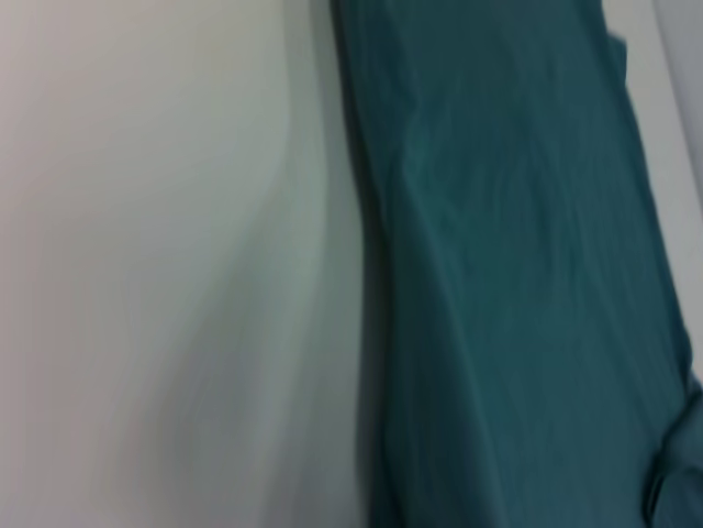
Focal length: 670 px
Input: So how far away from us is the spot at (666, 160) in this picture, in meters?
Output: 0.806 metres, roughly.
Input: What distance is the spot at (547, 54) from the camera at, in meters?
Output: About 0.558 metres.
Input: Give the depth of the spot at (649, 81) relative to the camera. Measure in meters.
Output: 0.848 metres from the camera.
